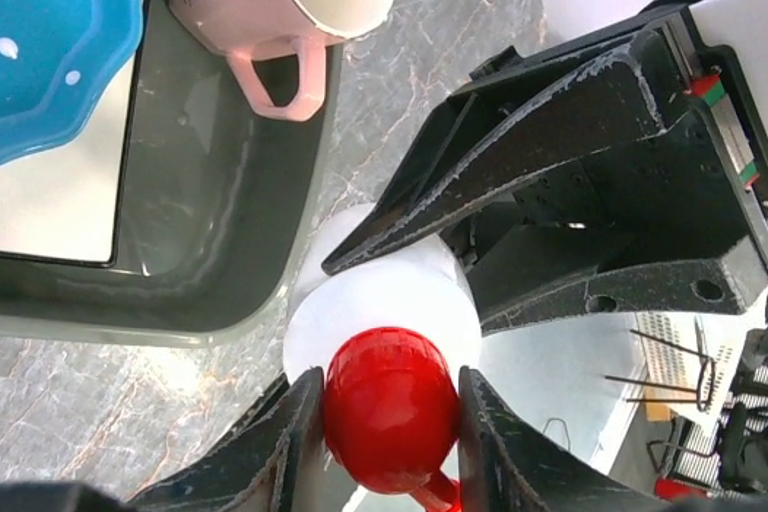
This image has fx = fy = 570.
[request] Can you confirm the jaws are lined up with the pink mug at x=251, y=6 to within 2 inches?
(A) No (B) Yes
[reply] (A)
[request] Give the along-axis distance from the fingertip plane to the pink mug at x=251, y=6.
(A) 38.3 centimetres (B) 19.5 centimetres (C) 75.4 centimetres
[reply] (B)
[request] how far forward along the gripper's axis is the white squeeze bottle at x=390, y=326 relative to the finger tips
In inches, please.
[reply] 0.4 inches
